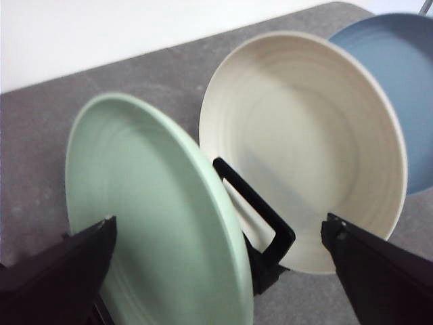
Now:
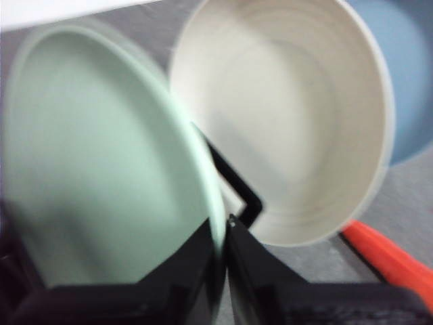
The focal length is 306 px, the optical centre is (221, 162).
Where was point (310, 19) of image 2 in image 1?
[325, 68]
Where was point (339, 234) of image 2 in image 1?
hidden
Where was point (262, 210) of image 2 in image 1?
[292, 240]
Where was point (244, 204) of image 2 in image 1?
[275, 235]
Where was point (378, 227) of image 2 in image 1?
hidden
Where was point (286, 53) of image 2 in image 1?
[305, 95]
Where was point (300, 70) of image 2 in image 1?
[318, 110]
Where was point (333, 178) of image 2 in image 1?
[357, 209]
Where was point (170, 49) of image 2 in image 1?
[199, 88]
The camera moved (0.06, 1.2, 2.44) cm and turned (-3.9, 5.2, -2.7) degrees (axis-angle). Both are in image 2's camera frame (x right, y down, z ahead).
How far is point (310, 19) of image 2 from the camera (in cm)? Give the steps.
Same point in image 1: (325, 68)
Lens distortion: small
With the camera's turn undone = (325, 68) rotated by (3.9, -5.2, 2.7) degrees = (302, 52)
Parallax in y = 52 - 19 = 33 px
Pixels from centre = 52 - 162 = -110 px
Depth = (focal length · move down - pixels from centre · move ahead) / parallax = (306 · 1.2 - (-110) · 2.44) / 33 = (367.2 - (-268.4)) / 33 = 635.6 / 33 = 19.3 cm
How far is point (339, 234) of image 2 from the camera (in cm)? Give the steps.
Same point in image 1: hidden, so can't triangulate
Depth by eye ≈ 33.0 cm
